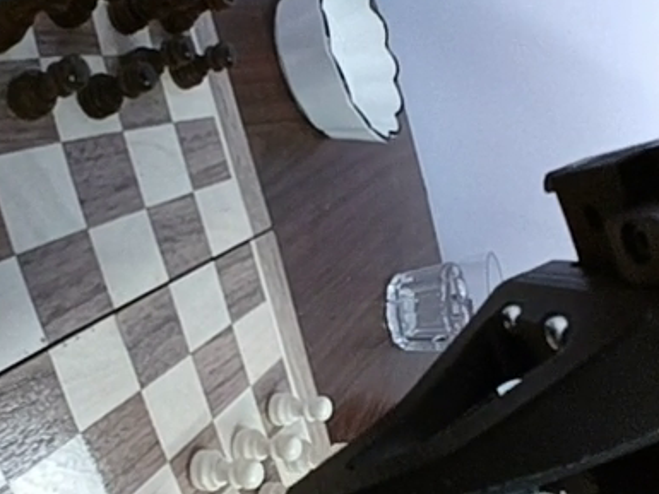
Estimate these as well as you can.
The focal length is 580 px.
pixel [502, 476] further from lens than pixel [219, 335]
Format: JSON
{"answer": false}

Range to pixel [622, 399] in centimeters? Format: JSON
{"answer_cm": 8.3}

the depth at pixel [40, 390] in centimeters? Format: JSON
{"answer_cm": 14.9}

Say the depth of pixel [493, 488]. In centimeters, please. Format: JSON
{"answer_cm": 8.8}

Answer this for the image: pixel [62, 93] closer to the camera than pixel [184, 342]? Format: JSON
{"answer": true}

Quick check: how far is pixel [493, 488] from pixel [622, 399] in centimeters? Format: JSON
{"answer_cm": 2.6}

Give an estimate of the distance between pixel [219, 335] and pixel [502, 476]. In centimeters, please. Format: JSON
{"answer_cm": 16.2}

